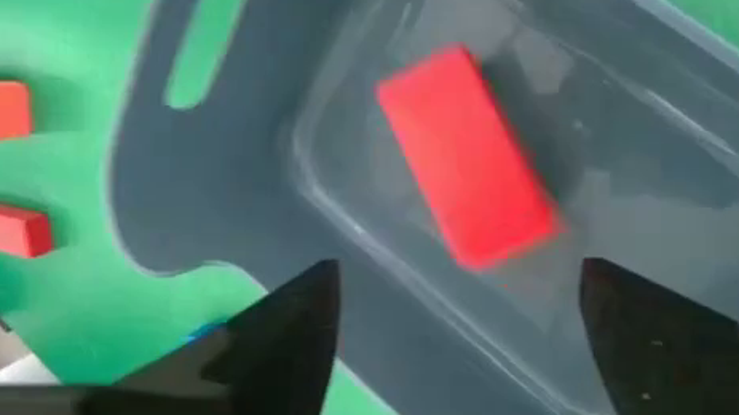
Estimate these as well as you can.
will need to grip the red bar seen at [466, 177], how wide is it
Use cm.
3.2 centimetres.
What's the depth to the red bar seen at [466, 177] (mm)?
152 millimetres.
